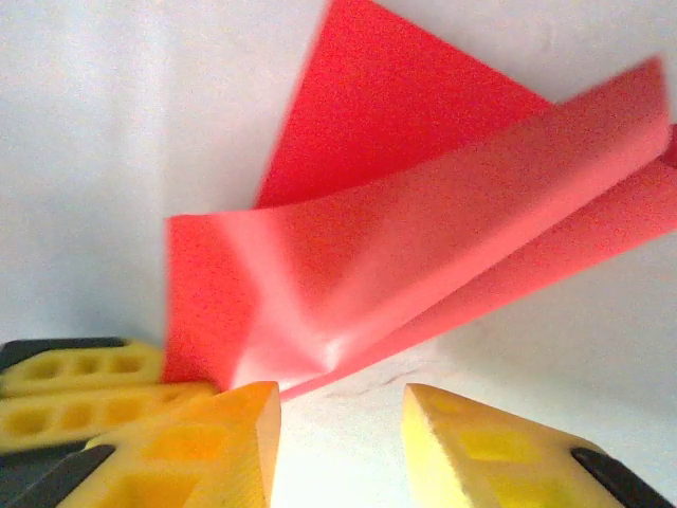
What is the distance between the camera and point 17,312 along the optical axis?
0.213 m

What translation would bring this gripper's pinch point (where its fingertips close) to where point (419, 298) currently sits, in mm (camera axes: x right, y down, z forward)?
(18, -23, 4)

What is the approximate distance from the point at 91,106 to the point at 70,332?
0.360 feet

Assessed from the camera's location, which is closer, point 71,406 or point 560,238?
point 560,238

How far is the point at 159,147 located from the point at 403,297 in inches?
3.54

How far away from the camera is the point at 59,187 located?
163 mm

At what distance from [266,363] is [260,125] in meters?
0.070

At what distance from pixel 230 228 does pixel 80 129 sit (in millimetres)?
75

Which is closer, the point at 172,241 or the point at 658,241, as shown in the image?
the point at 658,241

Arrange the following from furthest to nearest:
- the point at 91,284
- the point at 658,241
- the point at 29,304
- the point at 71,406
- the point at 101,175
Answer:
the point at 29,304 → the point at 91,284 → the point at 101,175 → the point at 71,406 → the point at 658,241

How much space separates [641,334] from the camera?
0.271ft

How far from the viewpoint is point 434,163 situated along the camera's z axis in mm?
90

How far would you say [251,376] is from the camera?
0.133 metres

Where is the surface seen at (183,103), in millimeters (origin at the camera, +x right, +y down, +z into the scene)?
(-45, -44, 121)

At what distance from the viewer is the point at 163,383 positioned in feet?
0.453

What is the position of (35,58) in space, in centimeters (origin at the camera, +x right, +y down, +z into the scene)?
(-10.7, -6.9, 14.6)

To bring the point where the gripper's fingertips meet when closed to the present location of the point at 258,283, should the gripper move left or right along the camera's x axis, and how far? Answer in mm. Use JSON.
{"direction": "left", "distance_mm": 24}

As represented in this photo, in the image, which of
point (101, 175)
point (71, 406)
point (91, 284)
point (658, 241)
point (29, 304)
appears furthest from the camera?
point (29, 304)

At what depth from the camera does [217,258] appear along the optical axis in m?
0.126

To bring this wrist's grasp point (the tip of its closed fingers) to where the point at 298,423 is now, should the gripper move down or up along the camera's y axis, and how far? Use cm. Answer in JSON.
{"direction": "down", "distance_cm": 2.3}

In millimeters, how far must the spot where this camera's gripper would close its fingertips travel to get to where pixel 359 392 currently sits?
29

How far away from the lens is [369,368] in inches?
4.60

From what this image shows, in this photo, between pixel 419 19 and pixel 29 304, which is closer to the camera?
pixel 419 19

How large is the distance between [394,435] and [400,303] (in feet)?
0.149

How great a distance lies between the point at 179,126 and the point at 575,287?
0.113 metres

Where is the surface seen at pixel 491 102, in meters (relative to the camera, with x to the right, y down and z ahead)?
(0.031, -0.030, 0.082)

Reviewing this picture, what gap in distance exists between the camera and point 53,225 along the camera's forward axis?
0.566 feet
